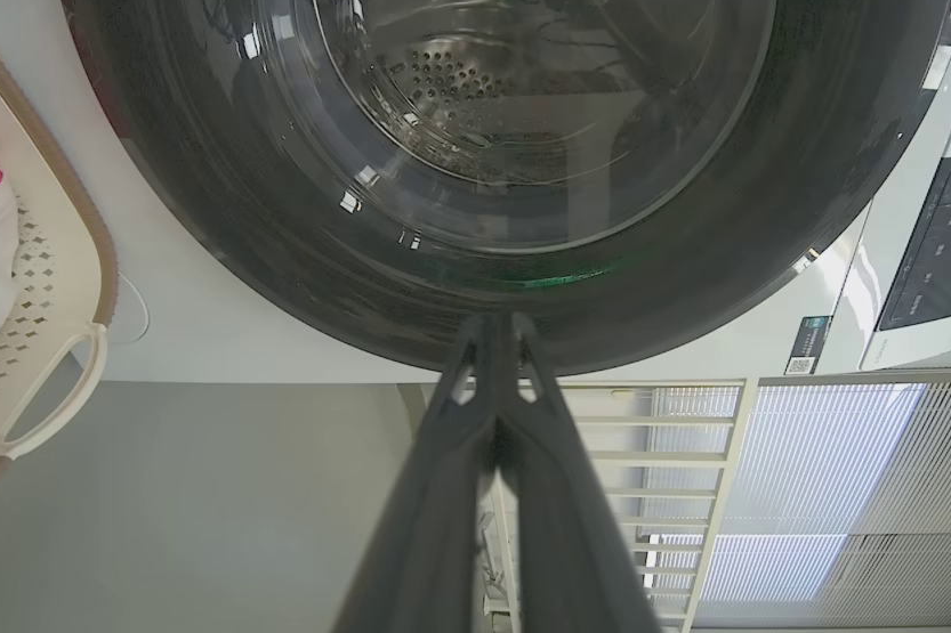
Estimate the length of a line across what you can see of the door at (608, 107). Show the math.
Physical size ~ 47.5 cm
Edges: (103, 107), (926, 107)
Size in the image = 926 - 103 = 823 px
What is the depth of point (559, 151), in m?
0.399
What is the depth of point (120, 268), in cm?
45.6
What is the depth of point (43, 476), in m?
0.514
